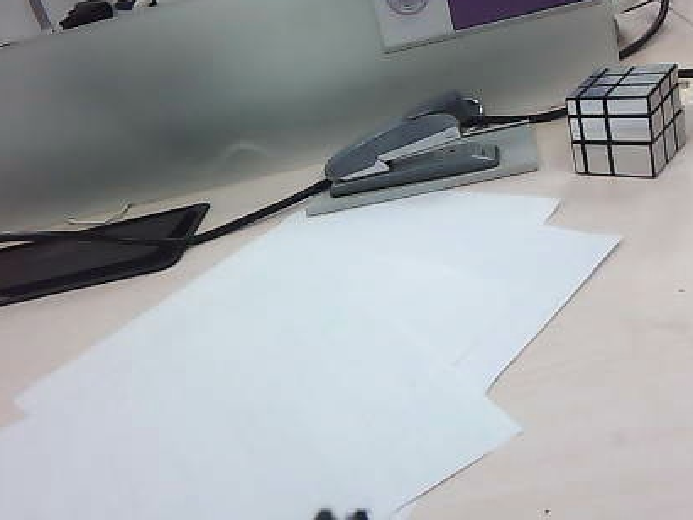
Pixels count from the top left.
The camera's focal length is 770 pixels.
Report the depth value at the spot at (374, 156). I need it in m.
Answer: 0.590 metres
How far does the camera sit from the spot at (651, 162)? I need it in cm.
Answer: 48.6 centimetres
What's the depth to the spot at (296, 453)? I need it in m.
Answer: 0.365 metres
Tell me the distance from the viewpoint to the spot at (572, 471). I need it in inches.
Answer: 12.0 inches
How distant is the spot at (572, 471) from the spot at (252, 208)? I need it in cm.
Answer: 40.2 centimetres
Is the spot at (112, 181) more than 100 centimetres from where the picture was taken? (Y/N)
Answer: N
